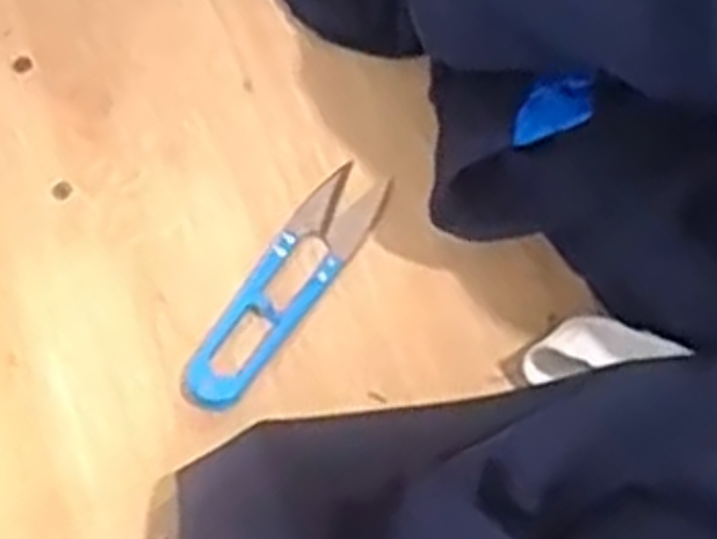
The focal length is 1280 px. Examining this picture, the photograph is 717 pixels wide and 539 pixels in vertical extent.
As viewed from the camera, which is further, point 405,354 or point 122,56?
point 122,56

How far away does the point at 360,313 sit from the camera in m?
0.500

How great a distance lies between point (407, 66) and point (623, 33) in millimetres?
154

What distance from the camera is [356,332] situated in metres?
0.495

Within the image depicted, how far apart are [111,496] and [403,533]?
11.3cm

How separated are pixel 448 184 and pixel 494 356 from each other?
0.228 feet

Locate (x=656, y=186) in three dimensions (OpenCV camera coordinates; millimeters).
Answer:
(99, -28, 435)

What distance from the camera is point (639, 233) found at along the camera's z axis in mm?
444

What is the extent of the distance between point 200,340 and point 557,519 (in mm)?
148

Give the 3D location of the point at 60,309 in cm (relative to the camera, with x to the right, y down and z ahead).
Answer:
(-11.6, 1.6, 49.3)

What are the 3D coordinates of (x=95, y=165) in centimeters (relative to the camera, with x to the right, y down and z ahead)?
(-10.9, -4.3, 52.4)

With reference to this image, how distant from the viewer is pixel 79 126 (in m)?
0.531

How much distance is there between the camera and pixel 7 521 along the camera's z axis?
449 millimetres

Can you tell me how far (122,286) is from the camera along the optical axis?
0.497 metres

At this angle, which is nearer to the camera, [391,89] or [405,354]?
[405,354]

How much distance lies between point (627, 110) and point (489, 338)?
0.108 m

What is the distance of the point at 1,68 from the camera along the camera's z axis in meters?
0.540

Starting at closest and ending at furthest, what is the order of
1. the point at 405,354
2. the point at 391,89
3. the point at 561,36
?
the point at 561,36 → the point at 405,354 → the point at 391,89

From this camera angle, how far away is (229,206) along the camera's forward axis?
51.5cm

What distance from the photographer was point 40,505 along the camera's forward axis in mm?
454

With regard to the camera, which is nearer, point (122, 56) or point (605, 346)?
point (605, 346)

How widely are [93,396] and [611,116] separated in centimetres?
21.3

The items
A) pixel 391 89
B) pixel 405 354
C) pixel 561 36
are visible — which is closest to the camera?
pixel 561 36
